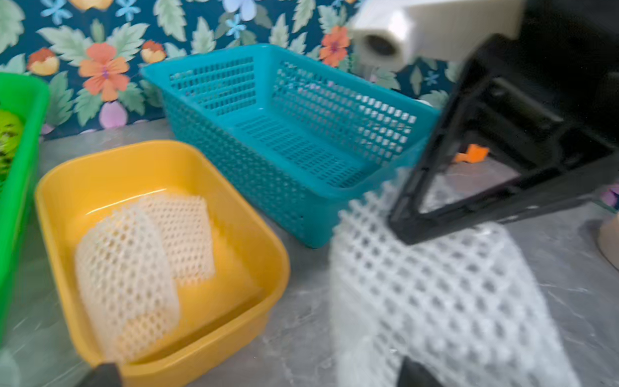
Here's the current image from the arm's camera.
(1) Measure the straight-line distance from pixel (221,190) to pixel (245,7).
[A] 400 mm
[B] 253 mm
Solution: [A]
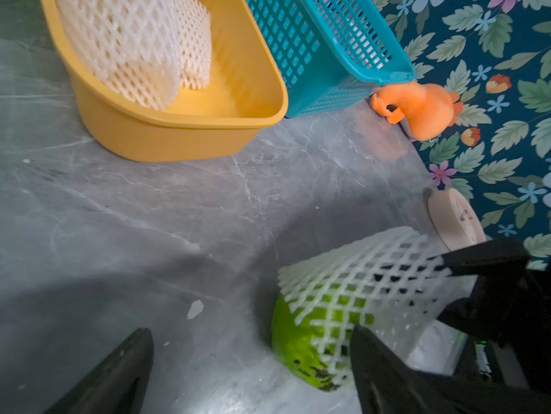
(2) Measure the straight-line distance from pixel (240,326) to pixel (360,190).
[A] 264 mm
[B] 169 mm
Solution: [A]
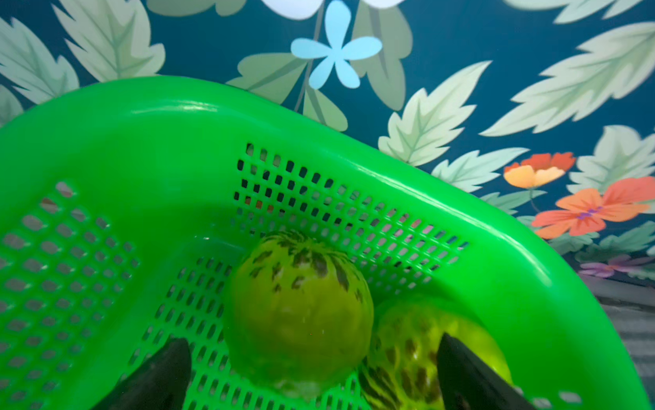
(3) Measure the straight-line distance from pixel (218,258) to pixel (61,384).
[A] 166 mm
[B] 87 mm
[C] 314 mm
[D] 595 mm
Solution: [B]
